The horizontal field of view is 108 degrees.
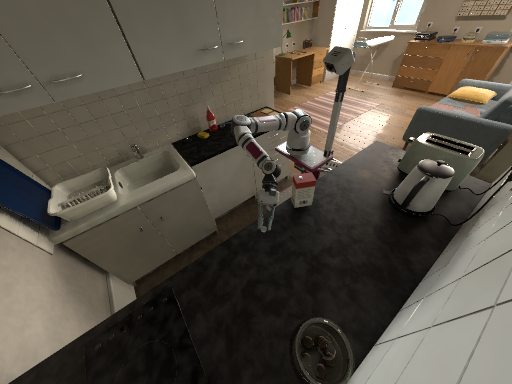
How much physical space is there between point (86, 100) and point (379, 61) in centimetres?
603.6

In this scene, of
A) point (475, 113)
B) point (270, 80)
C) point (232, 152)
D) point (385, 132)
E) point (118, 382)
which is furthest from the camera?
point (385, 132)

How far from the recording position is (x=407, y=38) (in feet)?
13.383

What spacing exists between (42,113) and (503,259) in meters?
1.988

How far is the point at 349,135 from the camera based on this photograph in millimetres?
3066

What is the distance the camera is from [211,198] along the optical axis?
1.780 m

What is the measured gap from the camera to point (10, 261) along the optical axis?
792 mm

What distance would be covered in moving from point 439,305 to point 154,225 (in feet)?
4.968

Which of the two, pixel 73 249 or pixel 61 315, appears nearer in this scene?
pixel 61 315

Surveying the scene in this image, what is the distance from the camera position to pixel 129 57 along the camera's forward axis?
1.006m

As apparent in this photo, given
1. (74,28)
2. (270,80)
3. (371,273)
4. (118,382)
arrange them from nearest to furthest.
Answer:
(118,382) < (371,273) < (74,28) < (270,80)

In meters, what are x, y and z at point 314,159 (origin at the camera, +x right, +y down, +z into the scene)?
(0.376, -0.209, 1.206)

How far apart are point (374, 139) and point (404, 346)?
318.3 centimetres

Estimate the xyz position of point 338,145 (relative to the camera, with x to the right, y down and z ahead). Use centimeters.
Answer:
(127.3, -71.8, 289.2)

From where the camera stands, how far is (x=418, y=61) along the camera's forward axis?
12.381 feet

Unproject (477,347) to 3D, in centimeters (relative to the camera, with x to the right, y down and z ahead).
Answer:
(25.7, 18.0, 21.7)

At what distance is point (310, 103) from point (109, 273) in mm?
4354

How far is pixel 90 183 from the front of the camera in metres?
1.343

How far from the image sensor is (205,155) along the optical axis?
4.924ft

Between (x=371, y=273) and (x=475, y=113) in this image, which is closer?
(x=371, y=273)

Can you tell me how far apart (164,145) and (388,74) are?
222.54 inches

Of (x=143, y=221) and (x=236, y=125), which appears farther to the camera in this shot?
(x=143, y=221)

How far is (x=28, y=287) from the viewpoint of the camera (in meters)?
0.802
